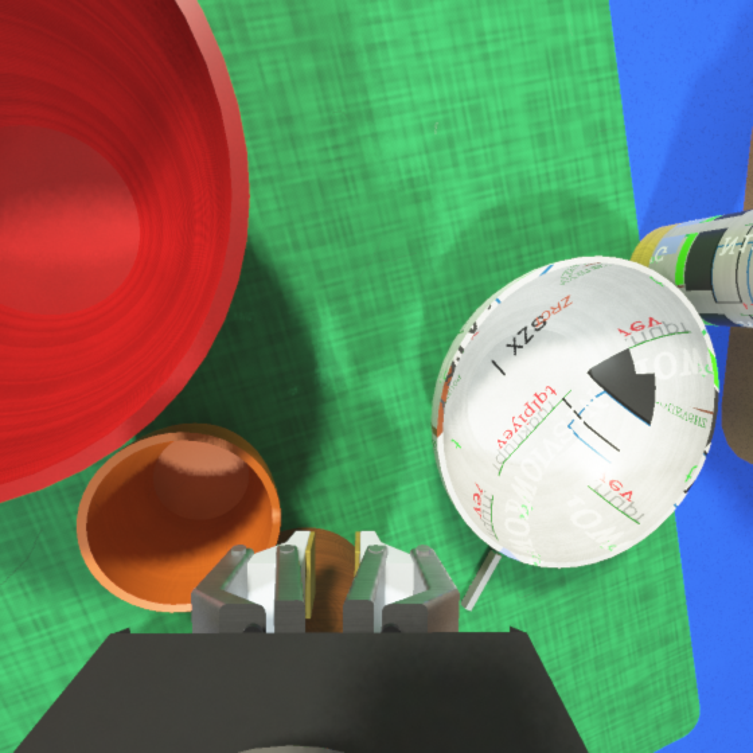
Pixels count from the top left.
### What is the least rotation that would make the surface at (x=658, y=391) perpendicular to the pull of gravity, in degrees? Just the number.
55

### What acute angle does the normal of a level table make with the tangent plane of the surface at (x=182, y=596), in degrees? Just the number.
3

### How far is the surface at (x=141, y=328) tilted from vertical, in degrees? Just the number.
33

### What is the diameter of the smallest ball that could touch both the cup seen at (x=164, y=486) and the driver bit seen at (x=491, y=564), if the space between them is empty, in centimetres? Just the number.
13.2

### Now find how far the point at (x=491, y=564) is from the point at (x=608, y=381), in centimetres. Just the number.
12.3

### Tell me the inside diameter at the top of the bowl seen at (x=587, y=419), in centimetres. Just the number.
14.1

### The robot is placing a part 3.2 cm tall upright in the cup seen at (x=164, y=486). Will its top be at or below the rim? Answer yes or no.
Yes

